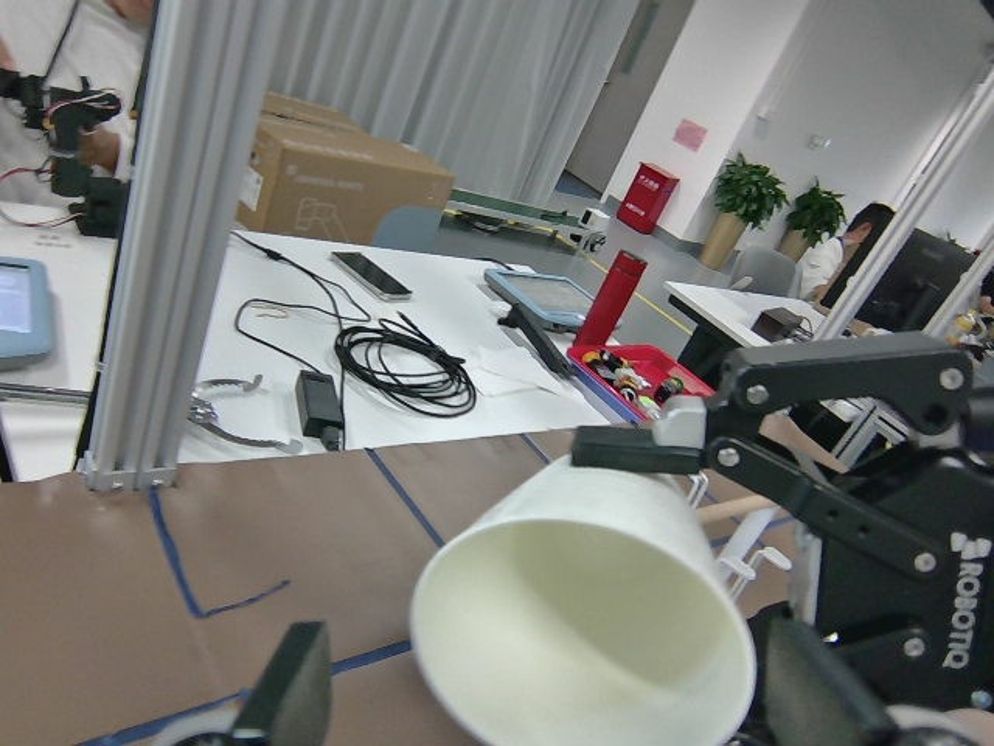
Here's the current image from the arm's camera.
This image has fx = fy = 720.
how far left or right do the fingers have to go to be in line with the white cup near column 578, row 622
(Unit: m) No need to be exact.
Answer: It comes to 0.01 meters right.
